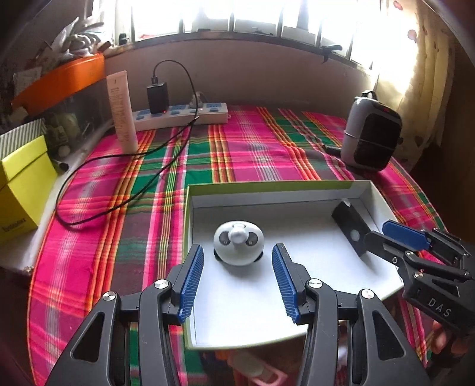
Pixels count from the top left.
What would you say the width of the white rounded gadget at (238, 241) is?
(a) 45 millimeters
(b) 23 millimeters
a

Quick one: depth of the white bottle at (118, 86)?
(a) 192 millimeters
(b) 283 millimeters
a

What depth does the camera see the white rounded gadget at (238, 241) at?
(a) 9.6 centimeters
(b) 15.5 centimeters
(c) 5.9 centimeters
b

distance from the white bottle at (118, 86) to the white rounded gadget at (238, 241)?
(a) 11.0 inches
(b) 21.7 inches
a

